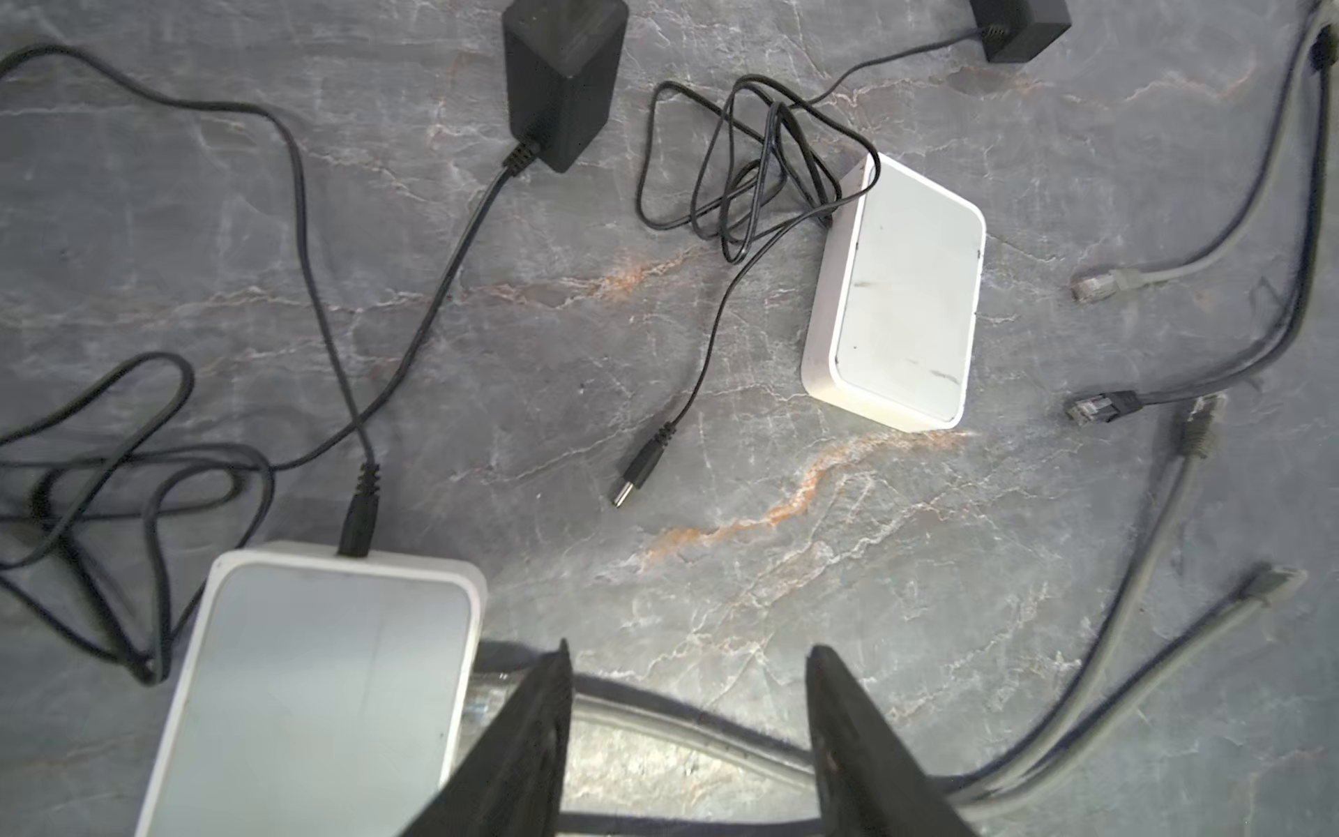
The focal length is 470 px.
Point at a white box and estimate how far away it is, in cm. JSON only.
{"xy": [886, 364], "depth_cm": 19.7}
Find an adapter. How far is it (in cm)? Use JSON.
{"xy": [560, 36], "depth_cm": 14.3}
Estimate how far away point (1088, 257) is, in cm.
27.7
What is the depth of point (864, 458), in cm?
21.5
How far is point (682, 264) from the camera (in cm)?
20.0
